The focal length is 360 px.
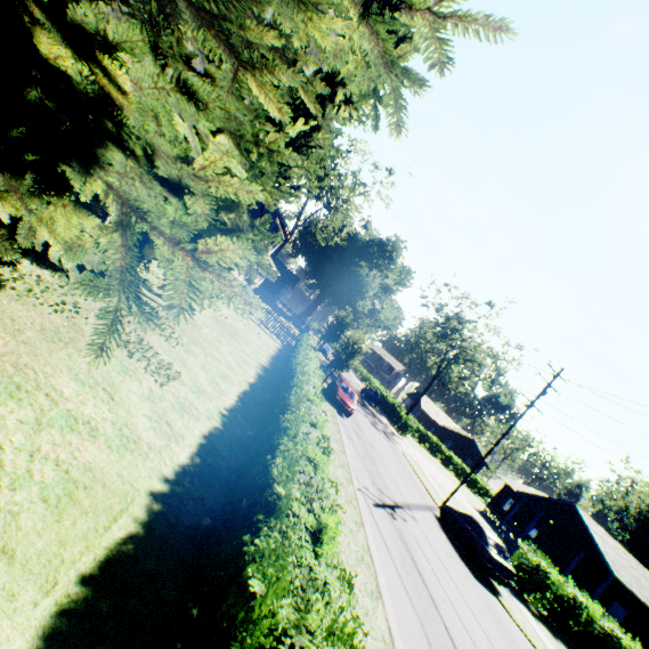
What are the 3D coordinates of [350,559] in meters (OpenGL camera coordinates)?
(0.60, -5.40, -8.64)

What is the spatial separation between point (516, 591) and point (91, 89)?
26571 mm

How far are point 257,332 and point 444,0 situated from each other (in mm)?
23956

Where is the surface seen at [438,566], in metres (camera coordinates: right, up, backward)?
(4.15, -8.77, -13.63)

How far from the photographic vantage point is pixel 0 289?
4791 mm

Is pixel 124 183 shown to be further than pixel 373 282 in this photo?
No

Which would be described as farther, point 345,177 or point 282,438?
point 345,177

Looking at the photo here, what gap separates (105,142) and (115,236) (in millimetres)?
913

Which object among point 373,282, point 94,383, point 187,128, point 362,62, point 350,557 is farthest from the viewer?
point 373,282

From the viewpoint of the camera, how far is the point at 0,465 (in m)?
4.25

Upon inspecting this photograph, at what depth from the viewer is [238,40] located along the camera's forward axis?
5.01 m

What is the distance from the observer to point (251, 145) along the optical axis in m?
5.50

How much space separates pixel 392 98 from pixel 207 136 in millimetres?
1985

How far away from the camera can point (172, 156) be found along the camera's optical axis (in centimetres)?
277

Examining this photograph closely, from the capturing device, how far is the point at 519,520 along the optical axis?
131ft

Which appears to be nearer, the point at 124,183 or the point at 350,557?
the point at 124,183

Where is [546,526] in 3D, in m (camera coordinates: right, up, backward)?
(22.01, -19.93, -36.85)

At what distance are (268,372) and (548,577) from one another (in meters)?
18.7

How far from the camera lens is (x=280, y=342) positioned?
101 ft

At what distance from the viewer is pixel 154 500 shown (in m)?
5.63

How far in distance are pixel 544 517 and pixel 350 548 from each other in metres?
35.8

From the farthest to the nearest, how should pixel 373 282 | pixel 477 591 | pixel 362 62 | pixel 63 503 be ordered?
pixel 373 282
pixel 477 591
pixel 362 62
pixel 63 503

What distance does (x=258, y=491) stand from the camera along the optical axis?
17.9ft
